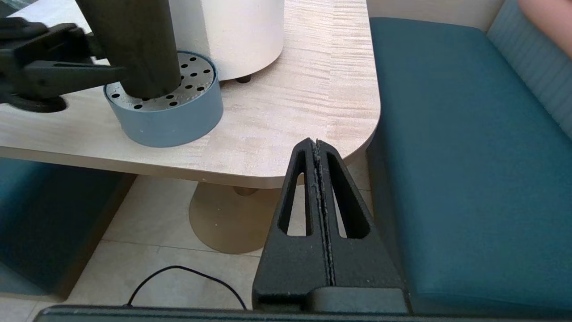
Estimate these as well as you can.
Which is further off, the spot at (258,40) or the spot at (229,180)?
The spot at (258,40)
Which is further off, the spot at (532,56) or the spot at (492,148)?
The spot at (532,56)
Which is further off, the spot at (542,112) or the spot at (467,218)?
The spot at (542,112)
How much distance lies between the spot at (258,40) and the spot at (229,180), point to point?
About 189 mm
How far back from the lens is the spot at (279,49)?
About 424 mm
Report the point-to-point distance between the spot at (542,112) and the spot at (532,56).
About 258 mm
